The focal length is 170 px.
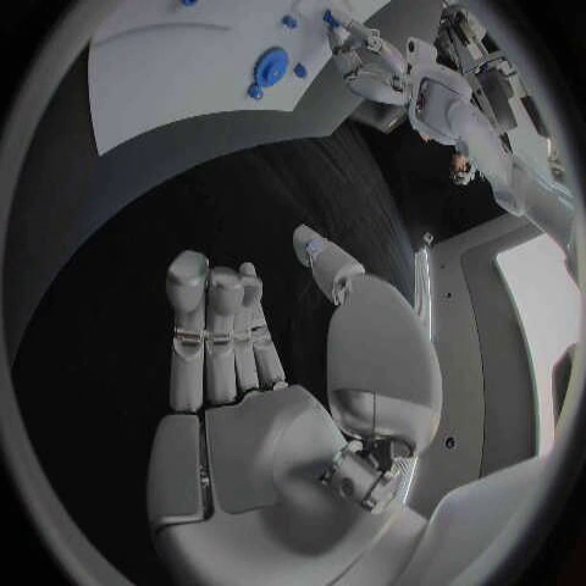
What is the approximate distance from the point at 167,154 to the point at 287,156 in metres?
0.902

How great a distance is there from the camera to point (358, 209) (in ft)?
4.501

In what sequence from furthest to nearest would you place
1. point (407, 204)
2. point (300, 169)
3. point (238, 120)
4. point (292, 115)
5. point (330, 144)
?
1. point (407, 204)
2. point (330, 144)
3. point (300, 169)
4. point (292, 115)
5. point (238, 120)

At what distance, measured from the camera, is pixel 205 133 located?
8.16 inches

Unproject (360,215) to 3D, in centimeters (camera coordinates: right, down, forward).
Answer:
(67.3, -57.0, 137.8)

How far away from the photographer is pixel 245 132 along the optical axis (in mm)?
284

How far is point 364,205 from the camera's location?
1.471 m

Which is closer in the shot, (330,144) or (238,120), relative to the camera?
(238,120)

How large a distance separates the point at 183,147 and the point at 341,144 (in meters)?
1.777

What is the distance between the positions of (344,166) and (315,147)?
0.417m

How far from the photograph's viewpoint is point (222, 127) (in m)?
0.225

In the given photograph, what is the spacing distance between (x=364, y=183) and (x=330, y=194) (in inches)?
33.13

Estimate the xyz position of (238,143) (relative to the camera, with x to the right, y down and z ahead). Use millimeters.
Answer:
(-111, -266, 301)

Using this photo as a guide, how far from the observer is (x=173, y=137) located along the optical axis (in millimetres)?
162

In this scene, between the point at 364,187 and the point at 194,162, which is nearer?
the point at 194,162

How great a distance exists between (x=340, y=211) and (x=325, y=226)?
258 millimetres

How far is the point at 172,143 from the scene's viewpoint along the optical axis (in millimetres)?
169

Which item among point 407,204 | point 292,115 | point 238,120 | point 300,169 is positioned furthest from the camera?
point 407,204

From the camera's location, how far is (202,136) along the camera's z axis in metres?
0.206

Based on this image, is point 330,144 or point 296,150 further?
point 330,144

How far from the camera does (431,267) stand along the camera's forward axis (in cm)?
234.6

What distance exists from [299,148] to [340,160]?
56.1 centimetres

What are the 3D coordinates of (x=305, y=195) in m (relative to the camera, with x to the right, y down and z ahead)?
(0.108, -0.474, 0.944)
